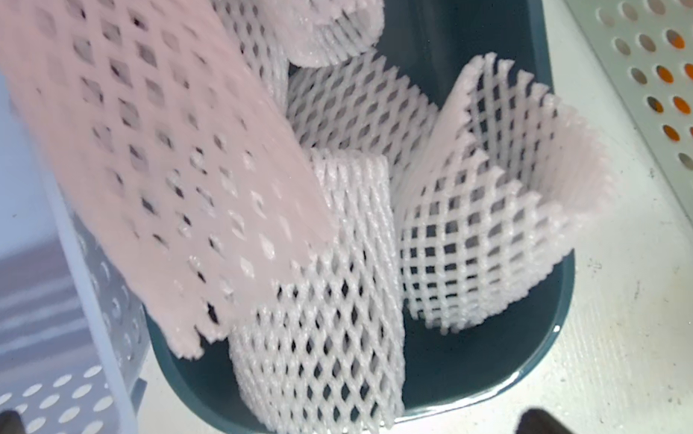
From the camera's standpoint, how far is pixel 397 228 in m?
0.201

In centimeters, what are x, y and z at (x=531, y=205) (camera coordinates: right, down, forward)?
(5.4, -0.4, 16.0)

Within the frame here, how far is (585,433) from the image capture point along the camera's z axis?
301 mm

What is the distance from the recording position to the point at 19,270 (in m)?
0.232

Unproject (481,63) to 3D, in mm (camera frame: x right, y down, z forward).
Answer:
(46, -51, 180)

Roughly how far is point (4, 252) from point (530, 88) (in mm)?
244

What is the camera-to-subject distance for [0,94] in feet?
0.704

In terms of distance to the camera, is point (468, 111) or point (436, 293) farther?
point (436, 293)

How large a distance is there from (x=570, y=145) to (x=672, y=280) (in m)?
0.165

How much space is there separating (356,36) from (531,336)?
12.9cm

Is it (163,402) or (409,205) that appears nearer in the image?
(409,205)

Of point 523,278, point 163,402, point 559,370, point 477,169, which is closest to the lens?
point 477,169

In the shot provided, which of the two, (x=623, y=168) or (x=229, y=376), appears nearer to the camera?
(x=229, y=376)

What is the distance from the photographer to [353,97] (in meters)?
0.210

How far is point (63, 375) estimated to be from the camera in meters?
0.229

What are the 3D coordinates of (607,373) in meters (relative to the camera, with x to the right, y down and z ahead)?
(0.133, 0.074, 0.296)

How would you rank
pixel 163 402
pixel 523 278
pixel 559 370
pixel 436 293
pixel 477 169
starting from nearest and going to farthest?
pixel 477 169 < pixel 523 278 < pixel 436 293 < pixel 163 402 < pixel 559 370

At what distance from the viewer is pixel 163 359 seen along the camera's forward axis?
19.0 centimetres

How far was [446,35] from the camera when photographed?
241 mm

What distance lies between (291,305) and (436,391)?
78mm

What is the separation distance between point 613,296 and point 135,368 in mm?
239

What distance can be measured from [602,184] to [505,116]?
0.035 m

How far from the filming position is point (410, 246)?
19.8 cm
